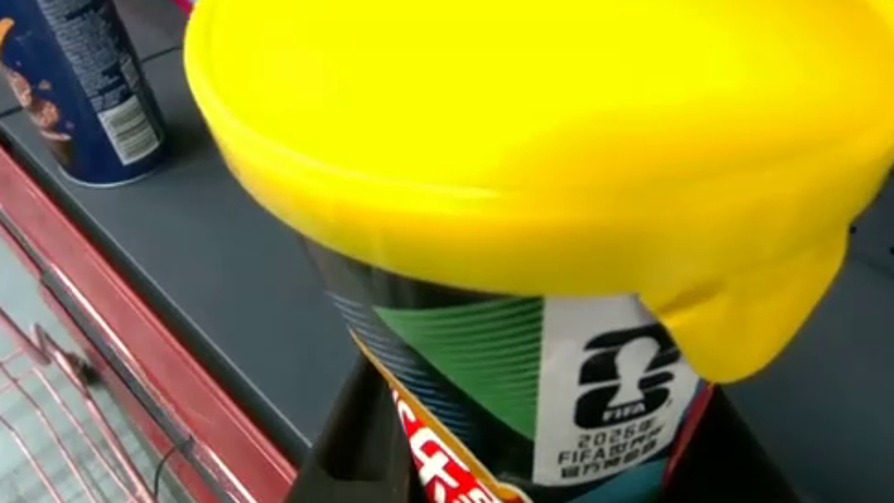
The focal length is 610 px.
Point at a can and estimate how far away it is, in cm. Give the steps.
Position in the image: (50, 34)
Edges: (21, 102), (125, 37)
Apparent span = √((125 − 21)² + (102 − 37)²) = 123 px
True span ≈ 6.1 cm
Distance = focal length × true span ÷ apparent span = 610 × 6.1 ÷ 123 = 30.3 cm
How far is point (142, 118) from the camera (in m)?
0.34
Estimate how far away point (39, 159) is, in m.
0.36
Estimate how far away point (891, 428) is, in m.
0.27
